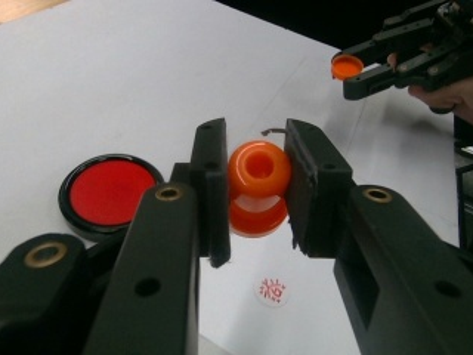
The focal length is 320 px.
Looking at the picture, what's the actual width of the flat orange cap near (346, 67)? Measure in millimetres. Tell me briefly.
Approximately 26 mm.
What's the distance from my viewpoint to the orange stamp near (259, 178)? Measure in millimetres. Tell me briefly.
99 mm or so.
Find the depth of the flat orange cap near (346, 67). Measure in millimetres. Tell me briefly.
The depth is 282 mm.
